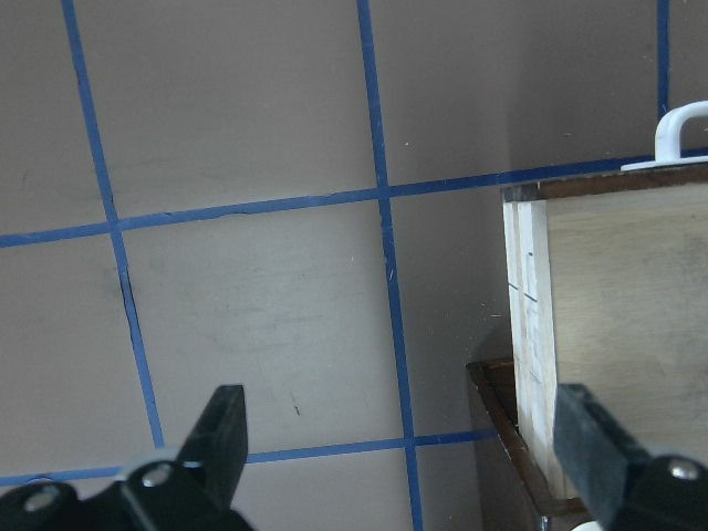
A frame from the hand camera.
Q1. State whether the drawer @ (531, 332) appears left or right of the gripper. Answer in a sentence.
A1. Relative to my fingers, the drawer @ (531, 332) is on my right.

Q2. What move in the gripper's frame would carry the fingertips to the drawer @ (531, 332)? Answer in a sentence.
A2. The fingertips will meet the drawer @ (531, 332) after a gripper-frame move of 8.6 cm to the right, 3.2 cm down and 14.7 cm forward.

